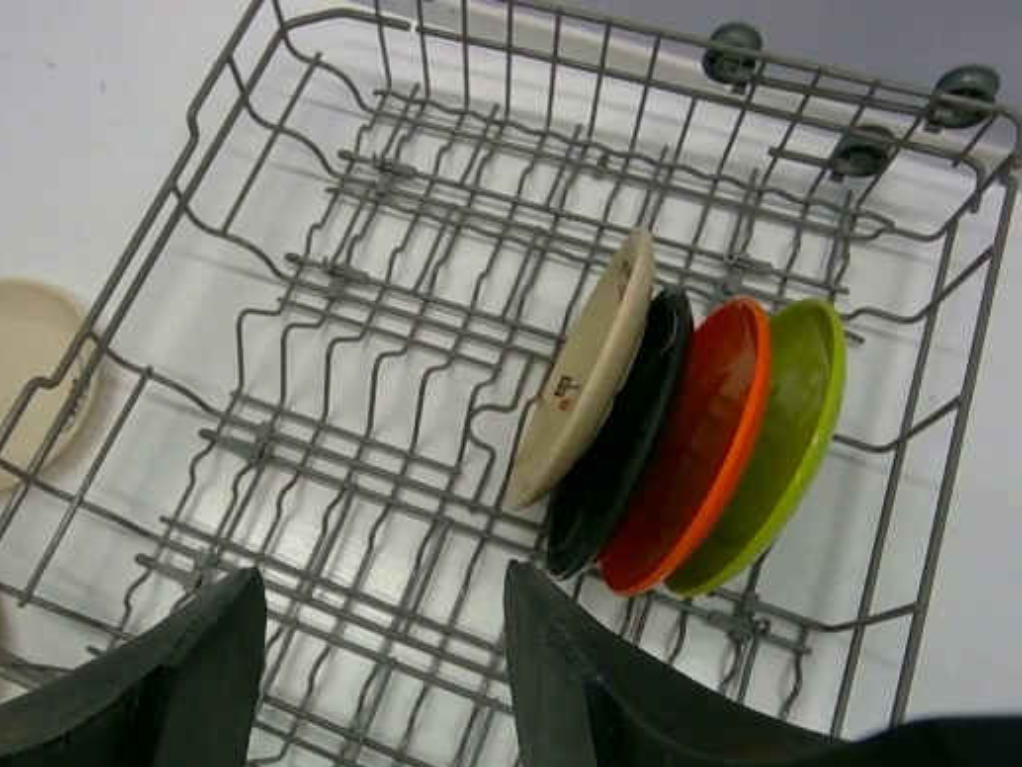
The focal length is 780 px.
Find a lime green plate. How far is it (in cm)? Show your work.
Location: (809, 346)
Endpoints: (719, 584), (831, 305)
Apparent span = √((831 - 719)² + (584 - 305)²) = 301 px
True span ≈ 12.8 cm
Depth = focal length · true span / apparent span = 780 · 12.8 / 301 = 33.2 cm
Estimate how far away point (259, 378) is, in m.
0.486
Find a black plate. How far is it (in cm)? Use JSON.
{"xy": [590, 499], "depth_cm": 33.6}
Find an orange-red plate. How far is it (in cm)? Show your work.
Location: (694, 473)
Endpoints: (639, 592), (760, 305)
Apparent span = √((760 - 639)² + (592 - 305)²) = 311 px
True span ≈ 13.3 cm
Depth = focal length · true span / apparent span = 780 · 13.3 / 311 = 33.4 cm
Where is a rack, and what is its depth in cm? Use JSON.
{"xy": [388, 216], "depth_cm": 51.2}
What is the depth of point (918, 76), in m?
0.468
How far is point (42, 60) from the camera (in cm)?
59.2
